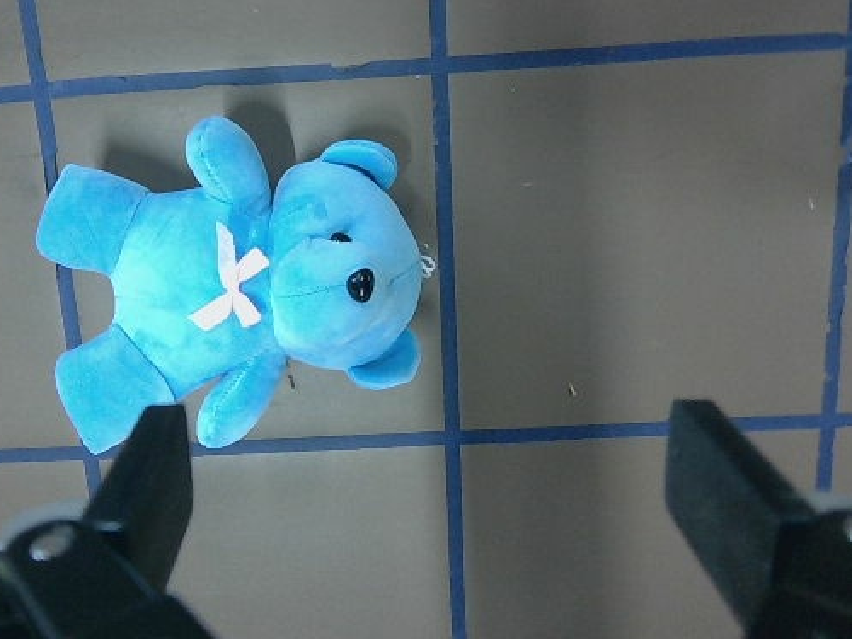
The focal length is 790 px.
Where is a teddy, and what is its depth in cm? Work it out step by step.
Position in the image: (237, 282)
Edges: (189, 133), (263, 413)
Span in the image = √((263 − 189)² + (413 − 133)²) = 290 px
Actual span ≈ 15.9 cm
Distance from the camera = focal length × actual span / span in the image = 790 × 15.9 / 290 = 43.3 cm
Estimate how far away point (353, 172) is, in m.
0.434
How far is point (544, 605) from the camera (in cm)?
50.7
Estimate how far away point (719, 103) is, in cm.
45.9
